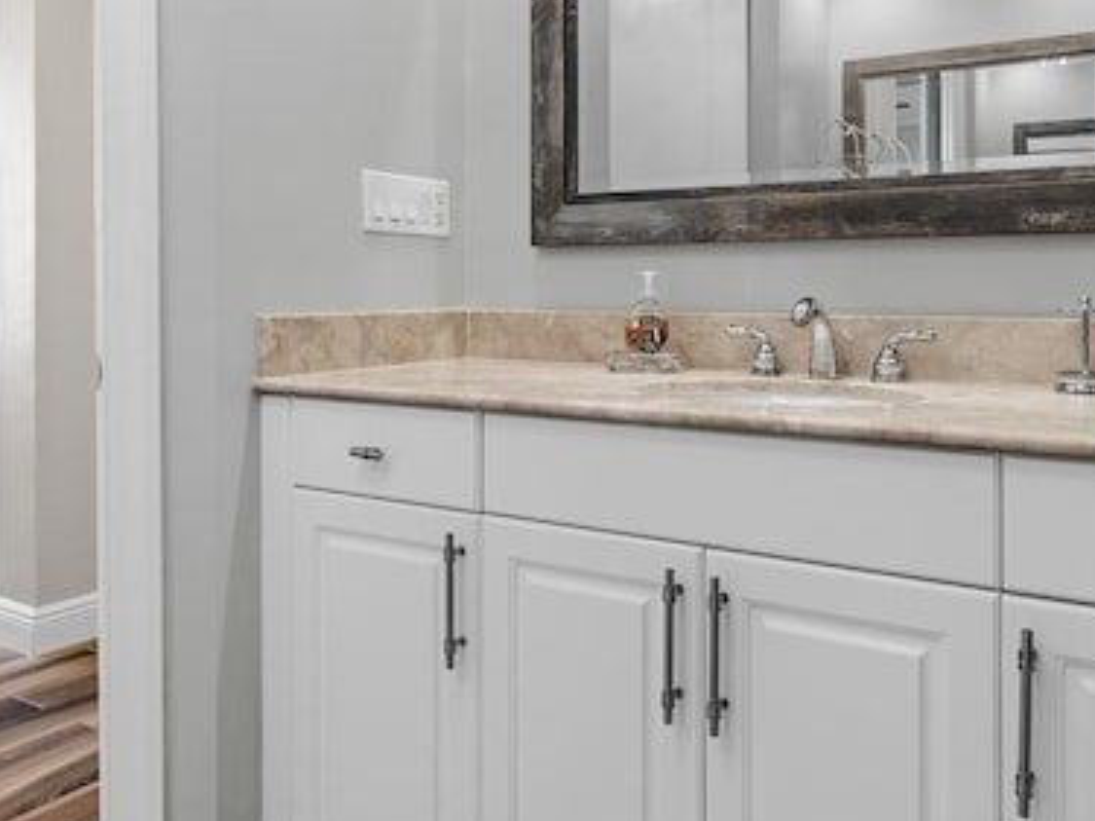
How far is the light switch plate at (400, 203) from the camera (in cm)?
197.7
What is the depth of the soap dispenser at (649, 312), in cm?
186.8
